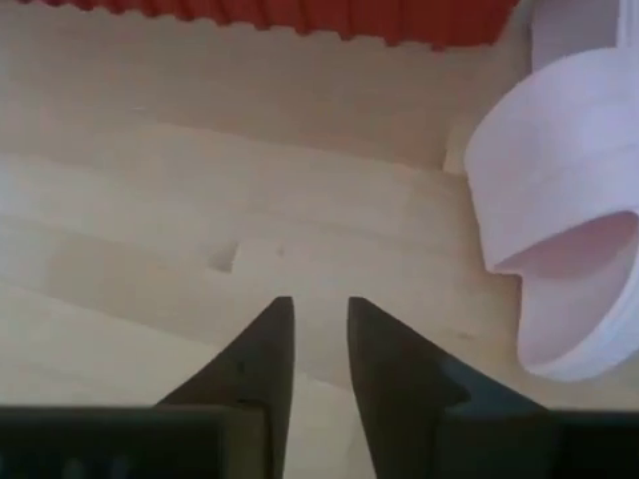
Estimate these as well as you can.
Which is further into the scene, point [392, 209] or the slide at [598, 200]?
Point [392, 209]
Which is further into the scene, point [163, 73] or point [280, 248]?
Point [163, 73]
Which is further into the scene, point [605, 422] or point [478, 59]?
Point [478, 59]
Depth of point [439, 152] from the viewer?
28 centimeters
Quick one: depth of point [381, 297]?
26 centimeters
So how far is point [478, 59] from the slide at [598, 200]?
15 centimeters
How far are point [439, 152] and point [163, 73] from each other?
21 centimeters
